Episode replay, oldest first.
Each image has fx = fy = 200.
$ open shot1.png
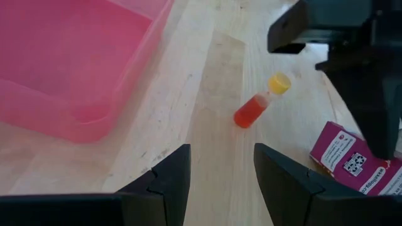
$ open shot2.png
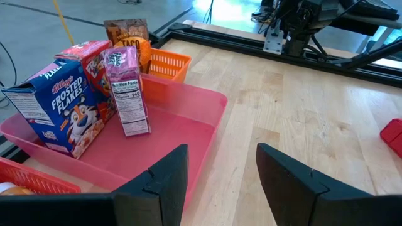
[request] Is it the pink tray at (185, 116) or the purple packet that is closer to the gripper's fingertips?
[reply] The purple packet
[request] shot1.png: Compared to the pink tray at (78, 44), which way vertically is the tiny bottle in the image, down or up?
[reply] Down
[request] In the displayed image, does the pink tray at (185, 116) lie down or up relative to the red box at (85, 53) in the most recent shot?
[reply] Down
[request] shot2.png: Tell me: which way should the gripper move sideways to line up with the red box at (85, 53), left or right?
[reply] Left
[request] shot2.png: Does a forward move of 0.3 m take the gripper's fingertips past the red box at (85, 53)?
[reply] Yes
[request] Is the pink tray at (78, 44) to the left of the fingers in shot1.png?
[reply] Yes
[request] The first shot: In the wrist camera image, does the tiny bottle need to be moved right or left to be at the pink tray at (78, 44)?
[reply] Left
